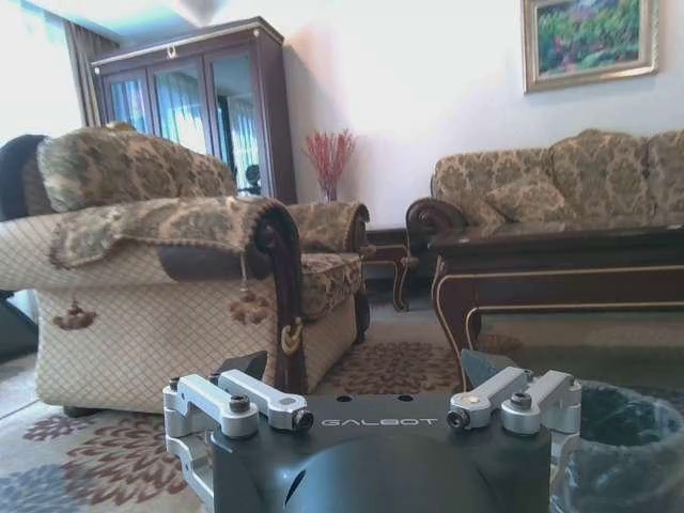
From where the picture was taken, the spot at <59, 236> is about 3.7 ft away.
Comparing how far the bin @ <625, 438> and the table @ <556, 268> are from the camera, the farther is the table.
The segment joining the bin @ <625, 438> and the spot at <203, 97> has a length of 10.8 ft.
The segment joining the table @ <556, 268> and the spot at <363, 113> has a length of 8.2 ft.
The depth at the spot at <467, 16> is 9.8 ft.
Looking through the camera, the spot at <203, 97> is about 10.4 ft away.
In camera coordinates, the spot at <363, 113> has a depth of 10.7 ft.
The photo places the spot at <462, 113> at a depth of 10.0 ft.
